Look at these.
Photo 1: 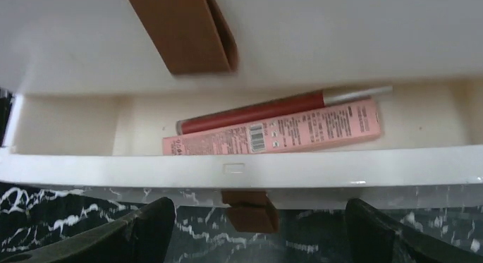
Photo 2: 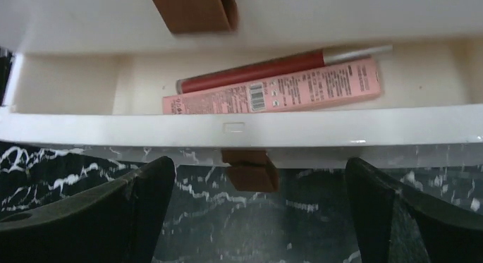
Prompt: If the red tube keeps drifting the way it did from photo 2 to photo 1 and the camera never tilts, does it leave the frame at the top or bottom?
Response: Bottom.

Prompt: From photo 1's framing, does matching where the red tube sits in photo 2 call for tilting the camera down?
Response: Yes.

